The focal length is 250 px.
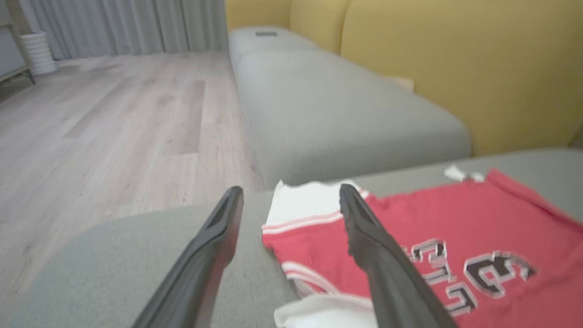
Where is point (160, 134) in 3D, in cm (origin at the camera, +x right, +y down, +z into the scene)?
(-69.9, -15.4, 130.3)

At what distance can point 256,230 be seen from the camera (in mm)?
318

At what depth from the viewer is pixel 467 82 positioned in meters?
0.734

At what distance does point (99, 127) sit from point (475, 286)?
5.698ft

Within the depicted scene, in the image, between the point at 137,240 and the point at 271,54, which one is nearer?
the point at 137,240

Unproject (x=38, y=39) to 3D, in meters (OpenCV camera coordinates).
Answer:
(-2.339, -1.153, 2.151)

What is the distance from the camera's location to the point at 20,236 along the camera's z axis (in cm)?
73.7

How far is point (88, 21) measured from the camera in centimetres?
275.4

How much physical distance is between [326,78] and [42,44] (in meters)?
2.902

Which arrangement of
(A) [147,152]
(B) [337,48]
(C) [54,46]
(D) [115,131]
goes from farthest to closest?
(C) [54,46], (B) [337,48], (D) [115,131], (A) [147,152]

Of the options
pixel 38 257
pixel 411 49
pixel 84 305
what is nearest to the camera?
pixel 84 305

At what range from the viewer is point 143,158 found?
3.671 ft

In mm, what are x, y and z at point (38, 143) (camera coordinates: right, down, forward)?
(-1313, -110, 1214)

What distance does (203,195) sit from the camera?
918 mm

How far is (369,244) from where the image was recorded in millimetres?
78

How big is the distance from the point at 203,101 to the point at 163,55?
1.793m

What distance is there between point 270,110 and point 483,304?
25.55 inches

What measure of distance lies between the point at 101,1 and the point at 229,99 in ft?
7.790

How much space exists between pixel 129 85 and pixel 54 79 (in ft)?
2.748

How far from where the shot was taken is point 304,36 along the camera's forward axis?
2.084 metres

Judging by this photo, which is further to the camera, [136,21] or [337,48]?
[136,21]

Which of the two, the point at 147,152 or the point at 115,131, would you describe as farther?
the point at 115,131

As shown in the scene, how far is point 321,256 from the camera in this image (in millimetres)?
275
